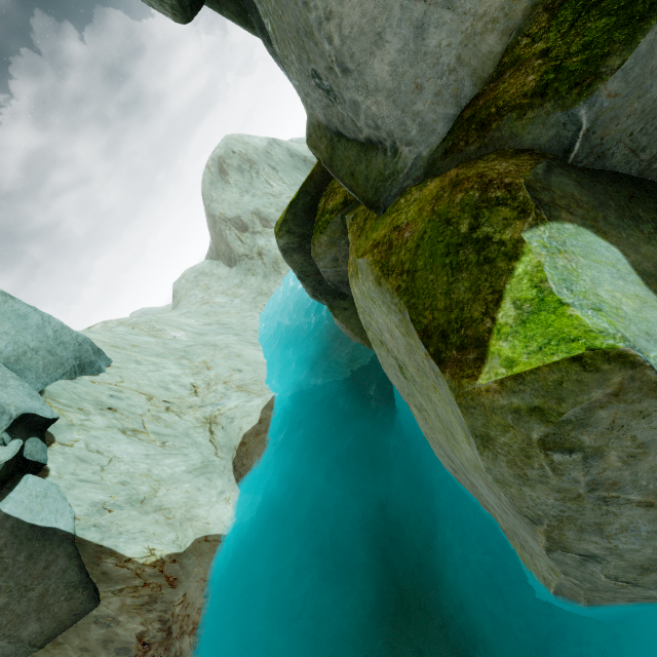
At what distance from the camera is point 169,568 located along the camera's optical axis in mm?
12852

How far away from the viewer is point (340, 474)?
14461 mm

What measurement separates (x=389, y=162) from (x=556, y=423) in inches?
144

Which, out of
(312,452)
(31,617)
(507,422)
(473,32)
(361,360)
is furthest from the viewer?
(361,360)

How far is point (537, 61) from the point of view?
10.5 ft

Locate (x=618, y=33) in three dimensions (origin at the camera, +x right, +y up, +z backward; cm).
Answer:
(243, 248, -276)

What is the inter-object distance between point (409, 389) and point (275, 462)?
11.0 metres

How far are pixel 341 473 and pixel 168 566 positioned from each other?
24.9ft

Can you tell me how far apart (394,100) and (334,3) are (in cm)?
111

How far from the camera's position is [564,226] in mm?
2891

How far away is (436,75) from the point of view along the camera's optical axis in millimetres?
3719

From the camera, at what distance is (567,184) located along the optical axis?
3.10 metres

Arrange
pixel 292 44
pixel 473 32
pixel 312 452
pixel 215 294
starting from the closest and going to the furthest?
pixel 473 32 < pixel 292 44 < pixel 312 452 < pixel 215 294

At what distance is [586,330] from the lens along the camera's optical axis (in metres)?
2.41

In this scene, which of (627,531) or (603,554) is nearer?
(627,531)

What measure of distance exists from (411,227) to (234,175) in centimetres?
3977

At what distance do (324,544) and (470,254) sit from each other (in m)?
13.4

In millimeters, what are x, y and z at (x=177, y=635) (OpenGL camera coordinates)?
(-5200, -10559, -11281)

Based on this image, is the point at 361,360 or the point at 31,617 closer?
the point at 31,617

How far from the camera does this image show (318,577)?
1215 cm

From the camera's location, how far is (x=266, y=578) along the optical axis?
1223cm

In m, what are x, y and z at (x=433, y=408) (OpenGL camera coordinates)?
(1.51, -1.14, -4.71)

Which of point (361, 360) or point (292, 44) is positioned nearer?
point (292, 44)
